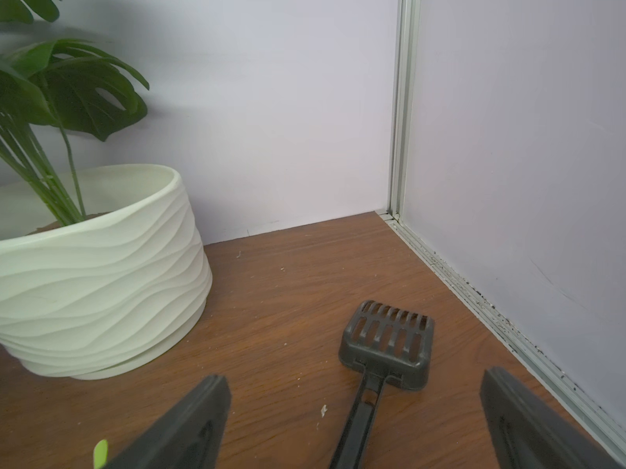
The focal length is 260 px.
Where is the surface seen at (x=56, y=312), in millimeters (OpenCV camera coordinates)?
(-225, 65, 262)

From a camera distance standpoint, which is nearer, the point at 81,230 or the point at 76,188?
the point at 81,230

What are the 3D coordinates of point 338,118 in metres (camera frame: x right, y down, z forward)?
(0.052, -0.210, 0.508)

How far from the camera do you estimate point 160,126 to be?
446 mm

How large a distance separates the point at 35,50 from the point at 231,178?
26.9 cm

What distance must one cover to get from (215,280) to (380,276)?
0.266m

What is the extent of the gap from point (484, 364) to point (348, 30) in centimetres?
51.8

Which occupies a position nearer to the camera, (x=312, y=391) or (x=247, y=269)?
(x=312, y=391)

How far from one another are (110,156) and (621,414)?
72.0cm

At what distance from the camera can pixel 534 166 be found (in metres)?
0.285

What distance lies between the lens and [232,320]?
37.3 cm

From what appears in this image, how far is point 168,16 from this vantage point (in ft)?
1.292

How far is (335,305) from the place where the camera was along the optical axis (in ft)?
1.203

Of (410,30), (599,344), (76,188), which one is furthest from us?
(410,30)

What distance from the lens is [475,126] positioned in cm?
36.1

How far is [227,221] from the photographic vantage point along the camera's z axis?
537mm

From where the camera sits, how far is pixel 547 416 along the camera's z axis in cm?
6.2
